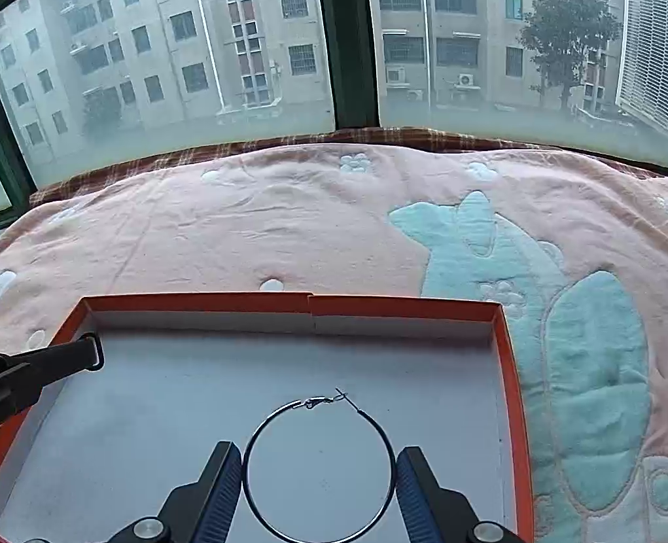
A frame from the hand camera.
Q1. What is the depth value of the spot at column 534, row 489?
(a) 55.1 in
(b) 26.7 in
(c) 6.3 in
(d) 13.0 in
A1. c

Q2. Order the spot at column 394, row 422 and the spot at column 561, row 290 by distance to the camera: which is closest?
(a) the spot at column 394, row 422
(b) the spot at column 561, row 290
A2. a

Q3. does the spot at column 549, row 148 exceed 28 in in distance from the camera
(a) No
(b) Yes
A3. a

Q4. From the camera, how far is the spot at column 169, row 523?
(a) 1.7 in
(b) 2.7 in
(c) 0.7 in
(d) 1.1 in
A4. b

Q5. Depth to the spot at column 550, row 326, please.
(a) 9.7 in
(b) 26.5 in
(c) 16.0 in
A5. a

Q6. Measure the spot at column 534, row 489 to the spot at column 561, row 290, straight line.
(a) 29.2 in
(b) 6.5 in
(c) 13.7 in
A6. b

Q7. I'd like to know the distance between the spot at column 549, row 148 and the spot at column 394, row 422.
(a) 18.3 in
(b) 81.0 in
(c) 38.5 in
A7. a

